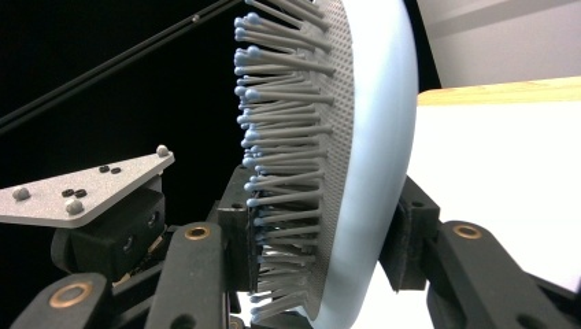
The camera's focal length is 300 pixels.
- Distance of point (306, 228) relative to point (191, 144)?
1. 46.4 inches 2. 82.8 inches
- 1
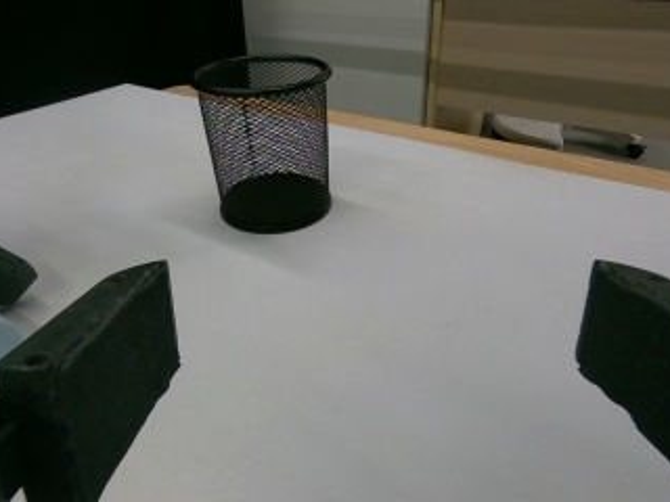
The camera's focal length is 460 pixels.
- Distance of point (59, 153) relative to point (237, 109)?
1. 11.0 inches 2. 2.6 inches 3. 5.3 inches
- 1
